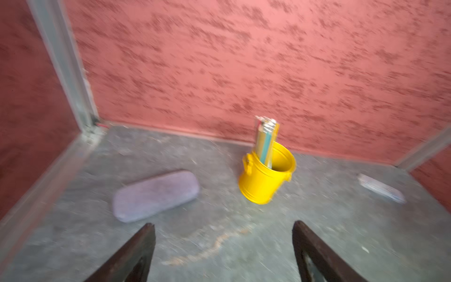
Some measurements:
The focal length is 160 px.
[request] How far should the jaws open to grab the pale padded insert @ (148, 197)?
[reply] around 63 millimeters
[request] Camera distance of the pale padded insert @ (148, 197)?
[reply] around 297 millimeters
